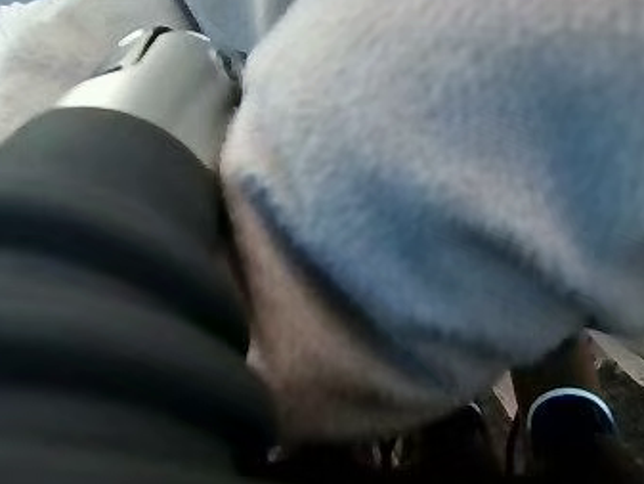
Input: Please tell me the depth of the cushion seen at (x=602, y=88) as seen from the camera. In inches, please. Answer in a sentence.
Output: The distance between the lens and the cushion seen at (x=602, y=88) is 1.9 in.
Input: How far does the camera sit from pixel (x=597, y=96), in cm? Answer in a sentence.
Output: The distance between the lens and pixel (x=597, y=96) is 4.8 cm.
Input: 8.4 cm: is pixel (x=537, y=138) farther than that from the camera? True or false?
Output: false
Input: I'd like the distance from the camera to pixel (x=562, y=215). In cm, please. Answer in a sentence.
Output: From the lens, pixel (x=562, y=215) is about 5.6 cm away.
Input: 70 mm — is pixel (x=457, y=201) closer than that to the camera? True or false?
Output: true
